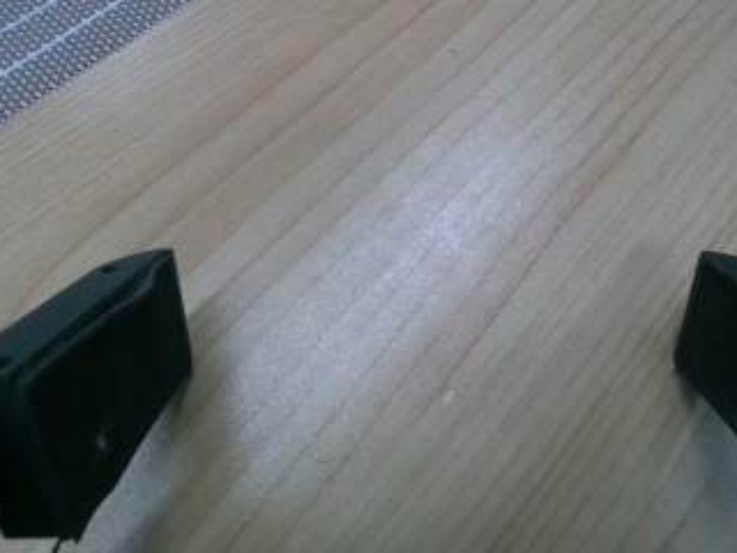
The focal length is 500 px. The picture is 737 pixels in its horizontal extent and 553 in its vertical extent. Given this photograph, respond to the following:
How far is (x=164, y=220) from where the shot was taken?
108 millimetres

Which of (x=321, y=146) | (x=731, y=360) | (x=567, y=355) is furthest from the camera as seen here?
(x=321, y=146)

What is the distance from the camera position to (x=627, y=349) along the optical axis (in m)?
0.093

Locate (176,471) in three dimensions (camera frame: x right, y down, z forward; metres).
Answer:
(-0.033, 0.034, 0.088)

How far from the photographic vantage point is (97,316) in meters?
0.068

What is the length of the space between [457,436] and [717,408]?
0.138ft

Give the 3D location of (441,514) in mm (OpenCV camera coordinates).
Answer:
(12, 40, 83)

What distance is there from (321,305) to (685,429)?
2.81 inches

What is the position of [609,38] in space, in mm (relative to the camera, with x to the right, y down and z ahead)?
(62, -61, 124)

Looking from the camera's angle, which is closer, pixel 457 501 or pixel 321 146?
pixel 457 501

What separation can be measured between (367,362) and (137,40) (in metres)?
0.101

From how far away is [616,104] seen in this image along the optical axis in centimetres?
11.5

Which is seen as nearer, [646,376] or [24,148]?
[646,376]

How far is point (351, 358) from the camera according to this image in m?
0.094

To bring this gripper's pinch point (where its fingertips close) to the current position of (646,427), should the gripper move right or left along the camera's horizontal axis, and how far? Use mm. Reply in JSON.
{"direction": "right", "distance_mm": 33}

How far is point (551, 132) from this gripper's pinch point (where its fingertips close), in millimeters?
47

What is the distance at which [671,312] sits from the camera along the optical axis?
9.5 centimetres

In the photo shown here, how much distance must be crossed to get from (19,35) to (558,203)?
0.455 ft

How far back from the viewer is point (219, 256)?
104 millimetres

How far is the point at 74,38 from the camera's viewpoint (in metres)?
0.129

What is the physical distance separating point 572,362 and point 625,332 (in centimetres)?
1.3

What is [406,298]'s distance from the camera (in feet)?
0.324

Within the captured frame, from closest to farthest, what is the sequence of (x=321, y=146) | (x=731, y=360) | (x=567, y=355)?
(x=731, y=360)
(x=567, y=355)
(x=321, y=146)

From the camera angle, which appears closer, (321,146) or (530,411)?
(530,411)

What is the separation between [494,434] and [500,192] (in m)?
0.051

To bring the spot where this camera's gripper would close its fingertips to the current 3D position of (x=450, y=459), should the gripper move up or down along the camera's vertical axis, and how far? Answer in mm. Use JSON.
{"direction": "down", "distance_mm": 26}

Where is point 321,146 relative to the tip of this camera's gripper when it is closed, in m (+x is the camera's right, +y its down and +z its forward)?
(-0.028, -0.036, 0.002)
